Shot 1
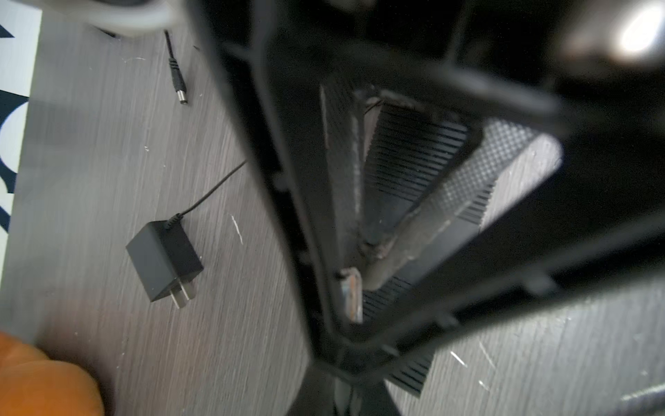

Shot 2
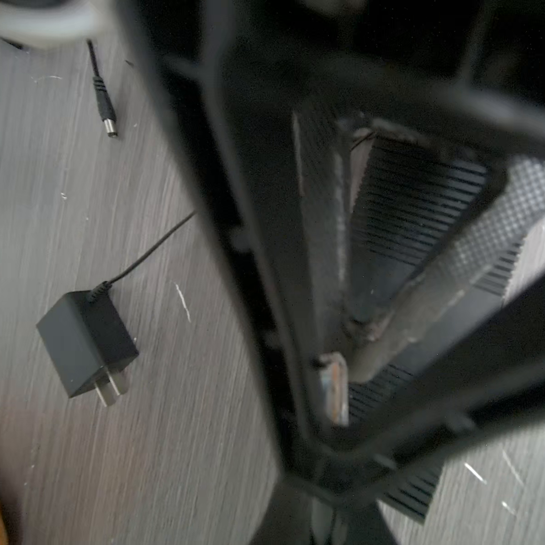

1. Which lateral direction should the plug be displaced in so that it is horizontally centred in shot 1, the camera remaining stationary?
right
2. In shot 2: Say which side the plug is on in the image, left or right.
left
